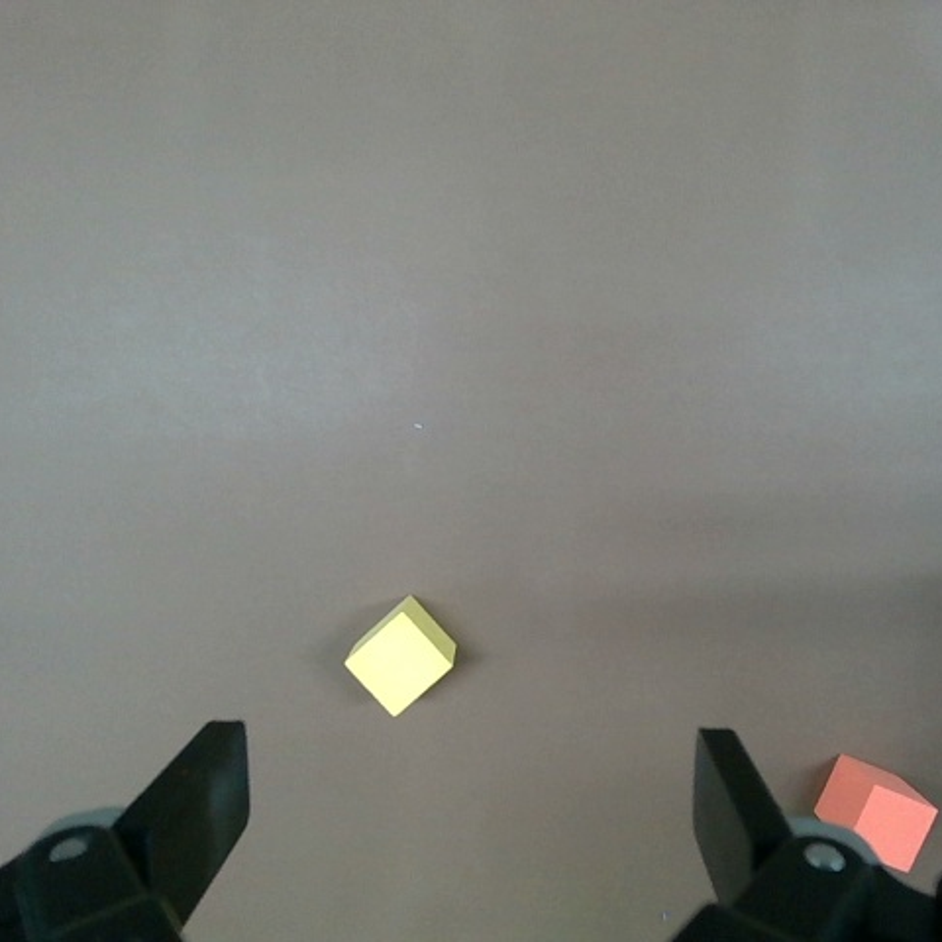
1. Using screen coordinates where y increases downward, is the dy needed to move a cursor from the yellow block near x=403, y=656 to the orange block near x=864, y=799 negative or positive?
positive
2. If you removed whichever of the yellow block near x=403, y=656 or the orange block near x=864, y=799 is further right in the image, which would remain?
the yellow block
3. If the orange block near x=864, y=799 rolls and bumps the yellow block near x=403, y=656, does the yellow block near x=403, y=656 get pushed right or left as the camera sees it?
left
